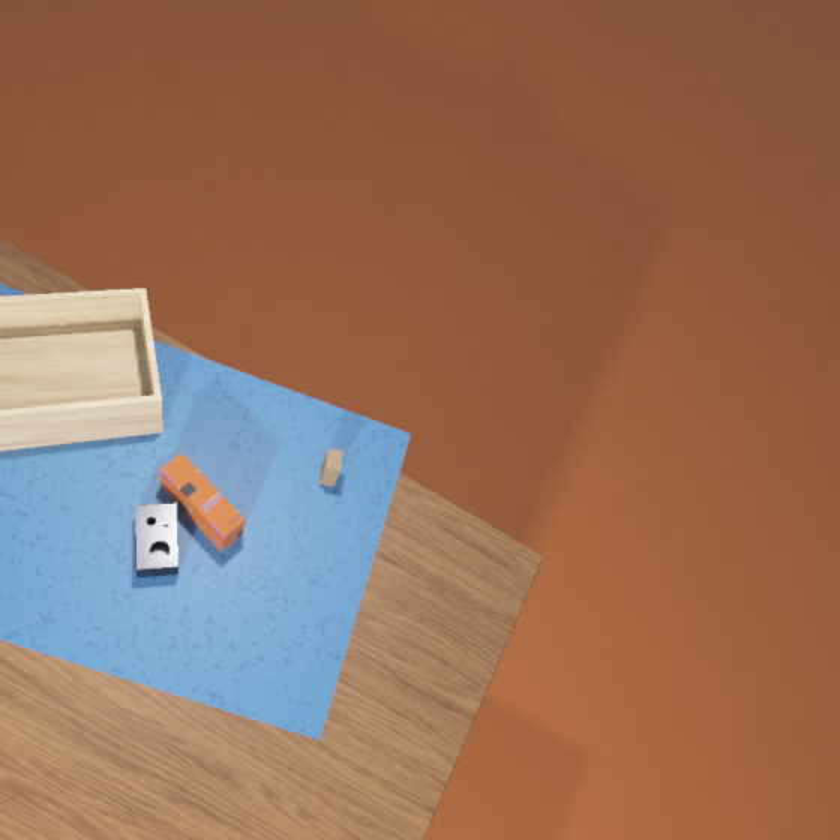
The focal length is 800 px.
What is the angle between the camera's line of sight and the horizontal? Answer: 59°
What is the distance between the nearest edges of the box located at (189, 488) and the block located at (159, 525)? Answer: 0.3 inches
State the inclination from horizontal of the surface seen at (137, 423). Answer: 90°
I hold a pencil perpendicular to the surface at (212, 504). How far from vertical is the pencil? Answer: 0°
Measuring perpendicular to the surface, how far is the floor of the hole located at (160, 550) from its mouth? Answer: 0.8 inches
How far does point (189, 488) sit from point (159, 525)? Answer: 2.1 inches
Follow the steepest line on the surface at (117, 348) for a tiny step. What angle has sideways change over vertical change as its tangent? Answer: 90°
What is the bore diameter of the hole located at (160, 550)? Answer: 0.9 inches
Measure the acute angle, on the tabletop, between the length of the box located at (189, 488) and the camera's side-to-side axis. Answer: 43°
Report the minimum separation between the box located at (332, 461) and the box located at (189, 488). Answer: 4.6 inches
